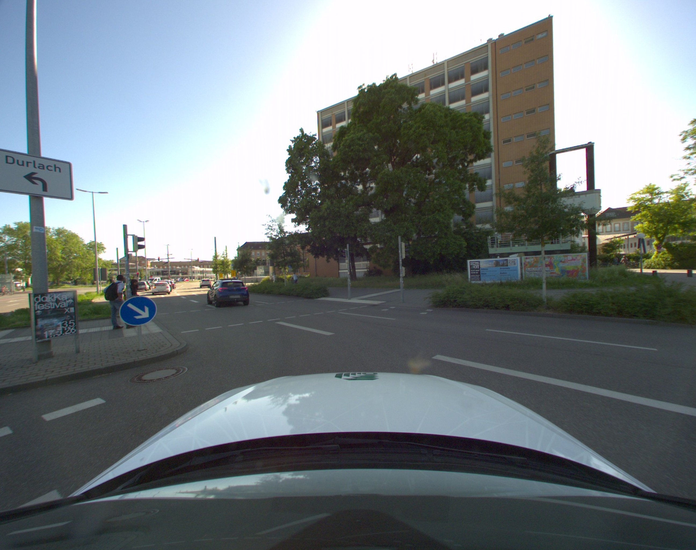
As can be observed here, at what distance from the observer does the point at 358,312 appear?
11186 millimetres

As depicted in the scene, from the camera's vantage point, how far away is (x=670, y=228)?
33.0 m

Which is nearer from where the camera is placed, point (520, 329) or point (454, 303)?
point (520, 329)

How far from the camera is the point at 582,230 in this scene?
28.5 ft

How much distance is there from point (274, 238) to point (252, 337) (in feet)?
54.1

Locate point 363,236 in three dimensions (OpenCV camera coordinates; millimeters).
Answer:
(936, -3144, 22651)

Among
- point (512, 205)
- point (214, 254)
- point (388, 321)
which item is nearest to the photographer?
point (388, 321)

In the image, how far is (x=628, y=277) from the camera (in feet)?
51.9

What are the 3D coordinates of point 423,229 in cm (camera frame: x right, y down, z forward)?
(596, -363, 2195)

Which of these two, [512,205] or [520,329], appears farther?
[512,205]

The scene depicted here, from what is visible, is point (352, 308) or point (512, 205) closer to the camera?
point (512, 205)

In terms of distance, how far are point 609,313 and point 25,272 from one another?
4666 inches

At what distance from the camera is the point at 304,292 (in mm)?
19035

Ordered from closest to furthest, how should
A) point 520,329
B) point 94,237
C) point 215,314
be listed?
point 520,329
point 215,314
point 94,237

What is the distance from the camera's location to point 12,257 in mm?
73637

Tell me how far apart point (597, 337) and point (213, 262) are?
55.5 metres

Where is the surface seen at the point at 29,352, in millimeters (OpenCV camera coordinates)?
(-6504, 1573, 5236)

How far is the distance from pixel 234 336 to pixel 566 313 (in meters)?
10.4

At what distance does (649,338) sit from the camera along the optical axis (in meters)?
5.69

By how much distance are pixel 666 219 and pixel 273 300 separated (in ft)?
150

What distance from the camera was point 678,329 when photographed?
20.8 feet

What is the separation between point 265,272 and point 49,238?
65.8 m

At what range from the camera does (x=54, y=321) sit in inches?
395
